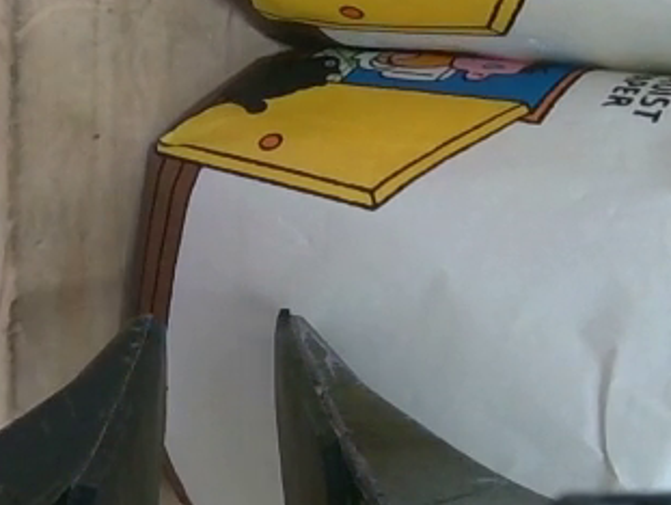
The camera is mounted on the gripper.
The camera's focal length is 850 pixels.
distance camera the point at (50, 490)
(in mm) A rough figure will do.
70
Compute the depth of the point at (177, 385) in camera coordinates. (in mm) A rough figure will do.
169
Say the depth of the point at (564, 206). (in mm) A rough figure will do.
133
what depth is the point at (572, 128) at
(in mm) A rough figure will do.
142
